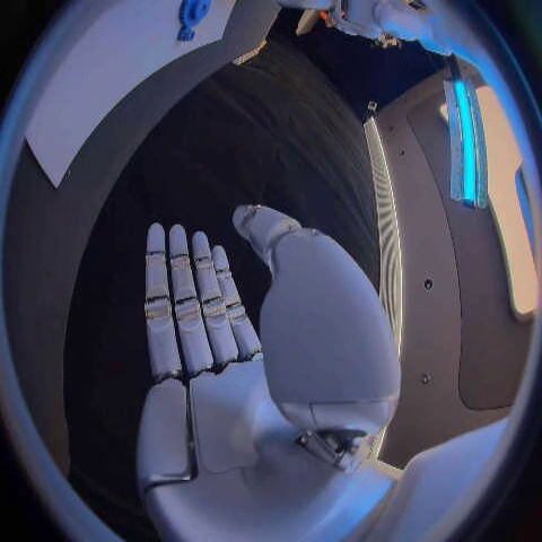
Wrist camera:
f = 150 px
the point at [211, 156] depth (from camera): 0.630 m
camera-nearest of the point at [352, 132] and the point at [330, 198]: the point at [330, 198]
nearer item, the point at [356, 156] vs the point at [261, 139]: the point at [261, 139]
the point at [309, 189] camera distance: 0.921 m
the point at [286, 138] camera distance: 0.867 m
